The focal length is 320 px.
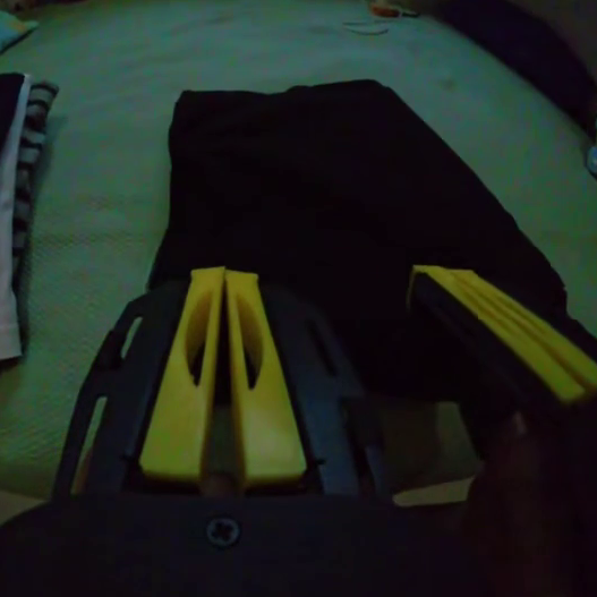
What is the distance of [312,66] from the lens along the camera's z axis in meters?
0.615

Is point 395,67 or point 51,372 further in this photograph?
point 395,67

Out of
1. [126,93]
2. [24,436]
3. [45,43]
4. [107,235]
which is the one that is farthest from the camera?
[45,43]

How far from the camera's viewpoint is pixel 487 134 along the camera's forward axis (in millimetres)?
600

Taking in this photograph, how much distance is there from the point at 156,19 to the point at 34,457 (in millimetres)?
1226

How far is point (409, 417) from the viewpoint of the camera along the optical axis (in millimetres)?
307

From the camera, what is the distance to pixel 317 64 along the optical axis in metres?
0.626

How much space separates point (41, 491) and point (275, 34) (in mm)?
1099

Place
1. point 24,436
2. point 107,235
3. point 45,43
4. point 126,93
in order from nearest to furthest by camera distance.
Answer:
point 24,436 → point 107,235 → point 126,93 → point 45,43

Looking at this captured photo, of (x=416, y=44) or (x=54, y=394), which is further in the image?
(x=416, y=44)

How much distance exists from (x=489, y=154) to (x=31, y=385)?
83.7cm

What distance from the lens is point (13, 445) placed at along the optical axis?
0.226 metres

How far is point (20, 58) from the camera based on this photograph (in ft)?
1.896

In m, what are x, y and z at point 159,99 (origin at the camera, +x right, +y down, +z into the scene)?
(-0.238, -0.369, 0.473)

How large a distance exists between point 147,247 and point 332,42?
0.820 metres

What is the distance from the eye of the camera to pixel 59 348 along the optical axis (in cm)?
27.7

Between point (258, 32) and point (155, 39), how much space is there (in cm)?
29.1

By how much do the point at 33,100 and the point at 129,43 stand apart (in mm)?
493

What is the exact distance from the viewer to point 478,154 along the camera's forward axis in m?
0.543

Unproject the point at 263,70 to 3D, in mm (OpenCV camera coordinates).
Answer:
(-52, -480, 570)

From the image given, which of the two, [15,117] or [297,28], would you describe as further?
[297,28]

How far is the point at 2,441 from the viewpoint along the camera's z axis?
0.224m

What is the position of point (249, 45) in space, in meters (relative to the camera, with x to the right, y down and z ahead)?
(-0.090, -0.633, 0.643)
